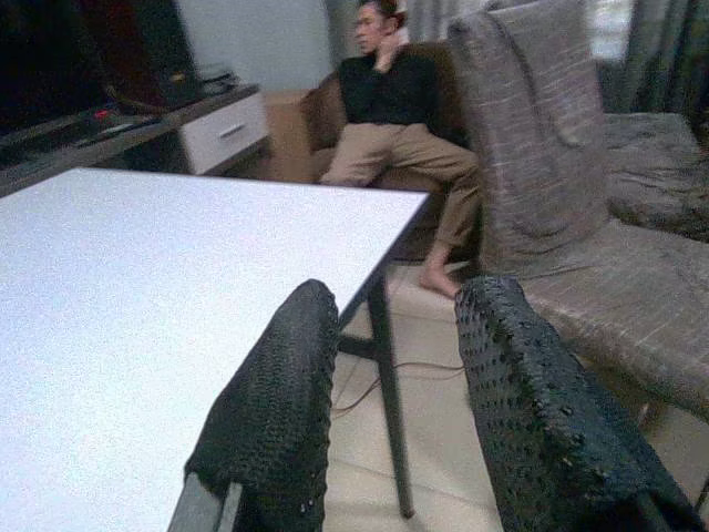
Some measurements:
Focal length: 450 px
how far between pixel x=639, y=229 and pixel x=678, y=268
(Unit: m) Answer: 0.147 m
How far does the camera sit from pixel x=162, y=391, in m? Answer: 0.328 m
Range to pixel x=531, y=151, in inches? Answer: 33.1 in
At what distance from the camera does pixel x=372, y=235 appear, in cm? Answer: 48.8 cm
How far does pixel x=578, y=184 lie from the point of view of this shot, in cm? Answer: 92.3 cm
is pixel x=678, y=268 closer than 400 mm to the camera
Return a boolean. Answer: false
